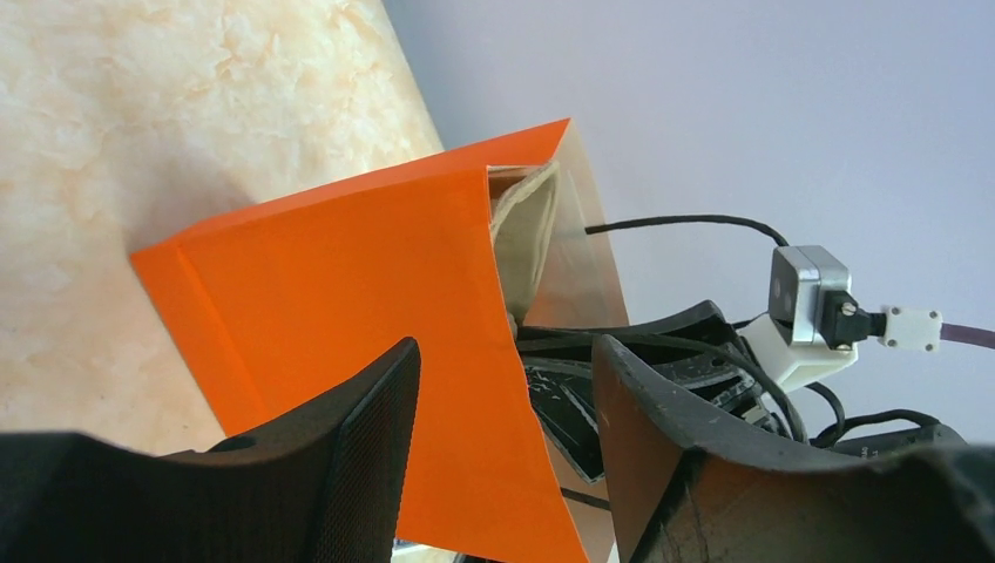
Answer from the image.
(1) to reach the orange bag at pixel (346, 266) do the jaws go right? Format: JSON
Solution: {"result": false}
(2) Depth reading at the orange bag in mm? Format: JSON
Solution: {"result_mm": 238}
